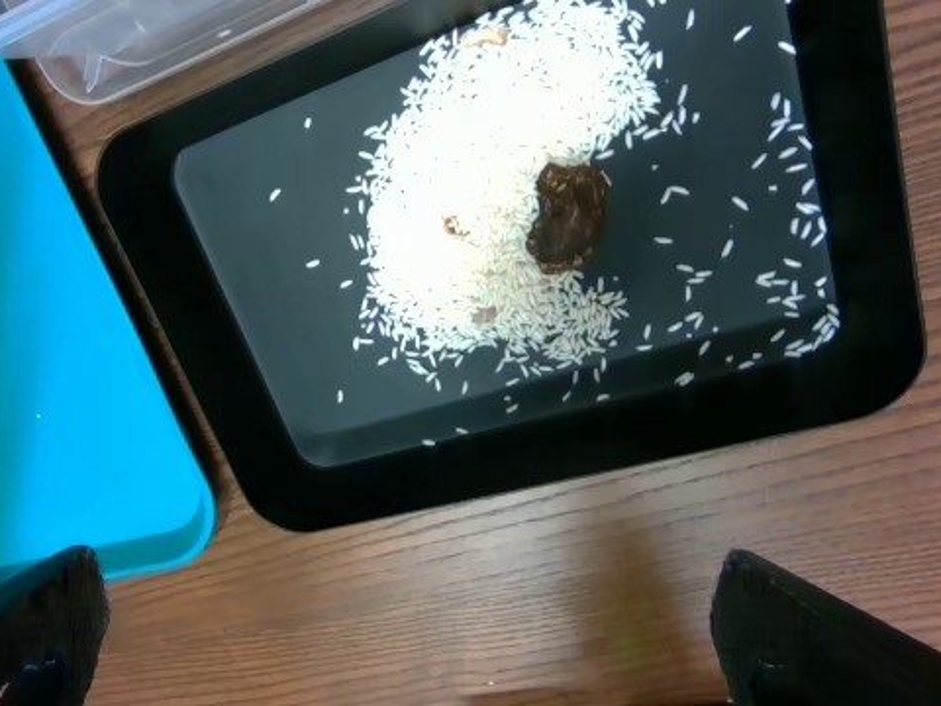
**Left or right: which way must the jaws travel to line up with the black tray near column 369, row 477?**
Left.

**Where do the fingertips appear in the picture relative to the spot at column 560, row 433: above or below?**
Below.

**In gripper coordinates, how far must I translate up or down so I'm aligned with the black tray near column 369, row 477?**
Down by 0.117 m.

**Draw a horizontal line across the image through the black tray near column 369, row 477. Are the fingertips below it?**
Yes.

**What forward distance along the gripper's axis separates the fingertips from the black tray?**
0.188 m.

